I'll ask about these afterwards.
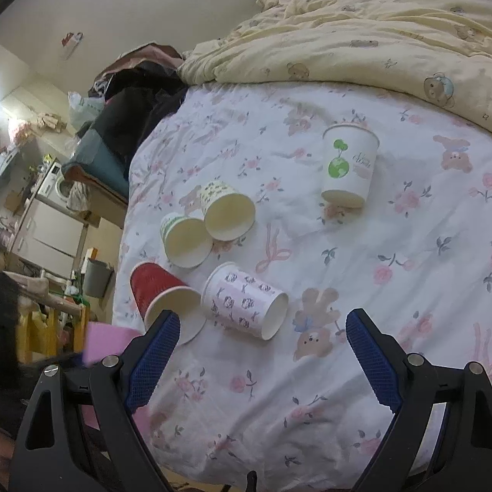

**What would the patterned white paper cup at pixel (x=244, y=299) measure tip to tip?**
3.6 inches

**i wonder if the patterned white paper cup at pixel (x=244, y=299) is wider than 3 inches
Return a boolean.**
False

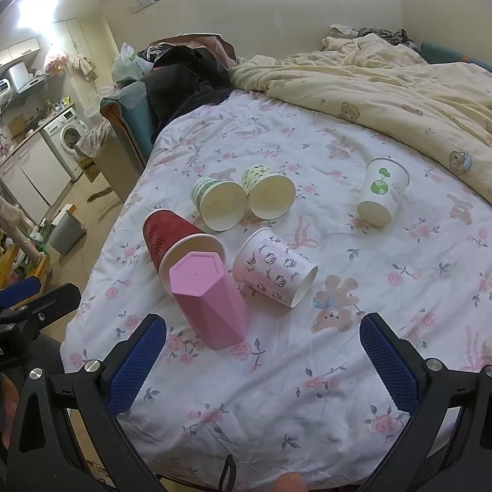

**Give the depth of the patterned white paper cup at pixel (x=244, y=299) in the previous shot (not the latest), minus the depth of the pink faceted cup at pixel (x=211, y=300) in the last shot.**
1.2 inches

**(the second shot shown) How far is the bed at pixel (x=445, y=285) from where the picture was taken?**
8.6 inches

